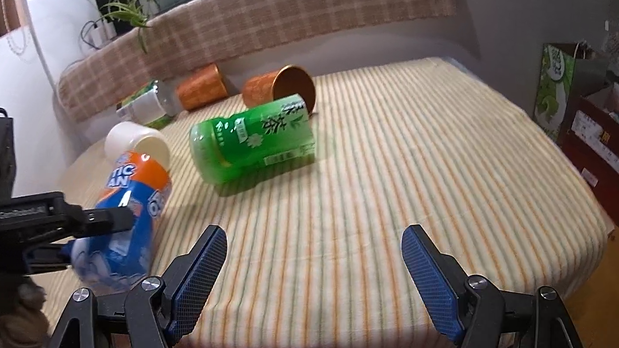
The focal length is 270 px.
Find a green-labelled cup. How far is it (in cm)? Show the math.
Pixel: (274, 132)
Edges: (192, 158), (309, 124)
Size in the image = sqrt((309 - 192)**2 + (158 - 124)**2) = 122 px
Physical size ~ 11.2 cm
Depth = focal length * physical size / size in the image = 270 * 11.2 / 122 = 24.8 cm
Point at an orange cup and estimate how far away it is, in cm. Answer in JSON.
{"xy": [204, 89], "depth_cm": 42.6}
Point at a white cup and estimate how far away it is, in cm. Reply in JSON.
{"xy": [128, 136], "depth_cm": 26.6}
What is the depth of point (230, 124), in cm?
23.9
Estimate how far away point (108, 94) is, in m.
0.47
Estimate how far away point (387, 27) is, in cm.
44.0
